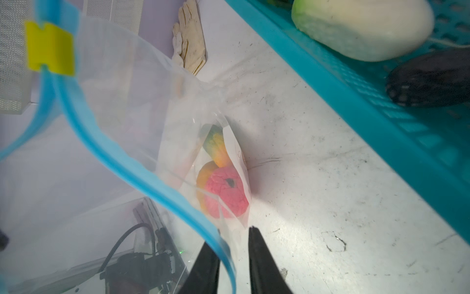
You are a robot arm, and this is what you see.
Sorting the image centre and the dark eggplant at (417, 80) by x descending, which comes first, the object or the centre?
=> the object
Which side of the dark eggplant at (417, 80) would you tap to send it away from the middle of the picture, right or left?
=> left
